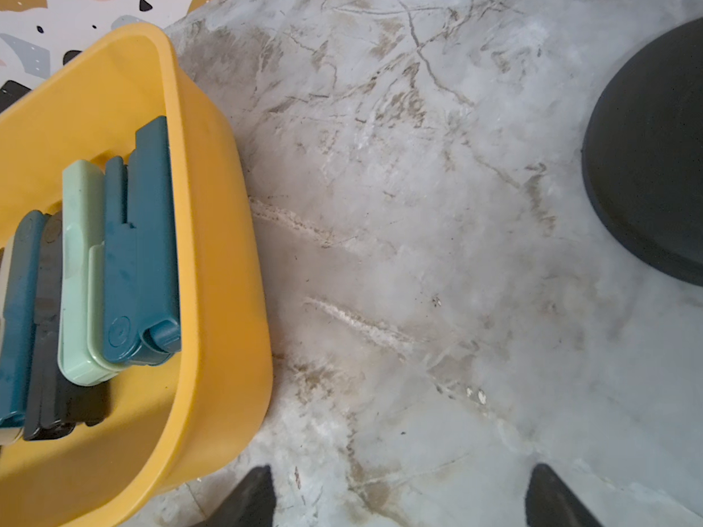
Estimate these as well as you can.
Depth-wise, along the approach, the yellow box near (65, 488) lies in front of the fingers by 89 mm.
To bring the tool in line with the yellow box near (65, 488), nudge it left.
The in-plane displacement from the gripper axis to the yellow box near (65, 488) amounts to 207 mm to the left and 128 mm down.
